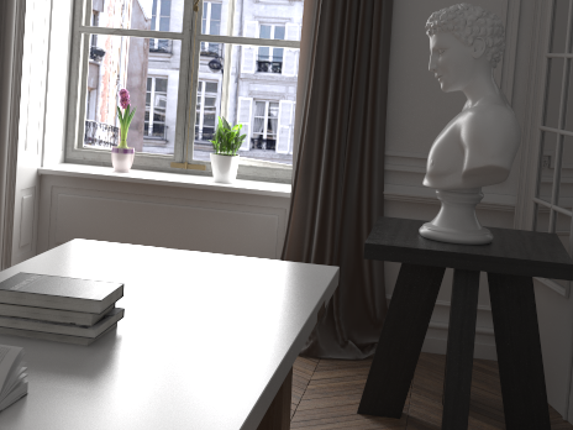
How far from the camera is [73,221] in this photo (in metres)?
6.13

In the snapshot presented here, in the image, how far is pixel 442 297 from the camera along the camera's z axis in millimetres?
5497

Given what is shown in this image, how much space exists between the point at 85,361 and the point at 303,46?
10.8 feet

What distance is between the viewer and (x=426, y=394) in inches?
190

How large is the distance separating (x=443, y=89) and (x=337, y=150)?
1.14m

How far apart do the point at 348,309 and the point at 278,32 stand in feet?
13.5

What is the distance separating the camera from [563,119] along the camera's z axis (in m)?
4.80

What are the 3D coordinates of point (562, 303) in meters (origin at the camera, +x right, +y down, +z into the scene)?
(1.17, 0.37, 4.73)

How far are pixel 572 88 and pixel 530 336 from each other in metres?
1.12

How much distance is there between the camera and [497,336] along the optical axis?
4367 millimetres

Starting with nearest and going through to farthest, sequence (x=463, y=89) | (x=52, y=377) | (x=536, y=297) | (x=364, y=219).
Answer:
(x=52, y=377) < (x=463, y=89) < (x=536, y=297) < (x=364, y=219)

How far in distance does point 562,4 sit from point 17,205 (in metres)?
2.99

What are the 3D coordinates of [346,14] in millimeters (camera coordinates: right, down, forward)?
(294, -983, 5300)

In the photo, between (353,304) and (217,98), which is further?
(217,98)

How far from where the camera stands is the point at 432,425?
443cm

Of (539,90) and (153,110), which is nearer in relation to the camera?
(539,90)

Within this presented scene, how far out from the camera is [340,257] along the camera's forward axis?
5369mm

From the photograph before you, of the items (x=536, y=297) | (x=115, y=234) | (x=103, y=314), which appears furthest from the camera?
(x=115, y=234)

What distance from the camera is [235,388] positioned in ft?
7.23

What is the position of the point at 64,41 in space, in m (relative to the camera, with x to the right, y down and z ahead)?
(-1.28, -1.00, 6.22)

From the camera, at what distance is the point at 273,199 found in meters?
5.93

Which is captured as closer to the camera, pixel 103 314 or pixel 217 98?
pixel 103 314

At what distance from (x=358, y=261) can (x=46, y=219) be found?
6.14 ft
